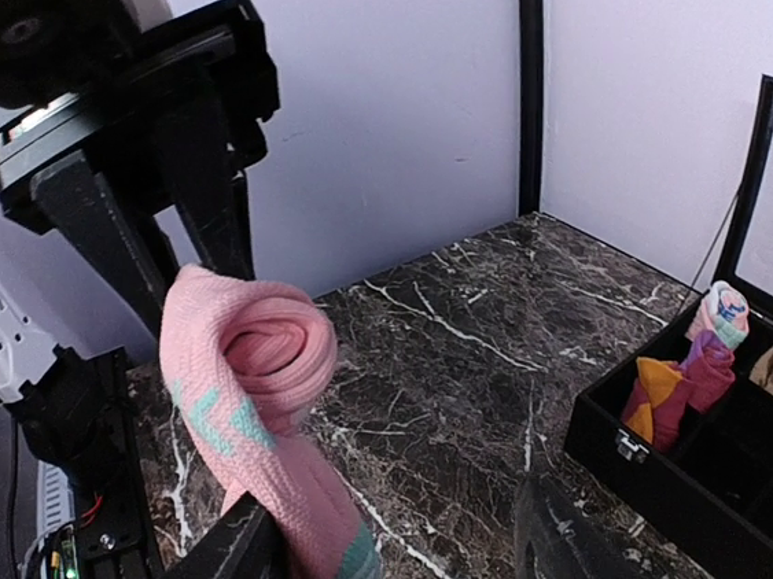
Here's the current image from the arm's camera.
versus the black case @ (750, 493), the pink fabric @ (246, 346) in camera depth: closer
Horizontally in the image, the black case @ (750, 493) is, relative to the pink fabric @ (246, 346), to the right.
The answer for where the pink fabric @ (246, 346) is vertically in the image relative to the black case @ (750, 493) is up.
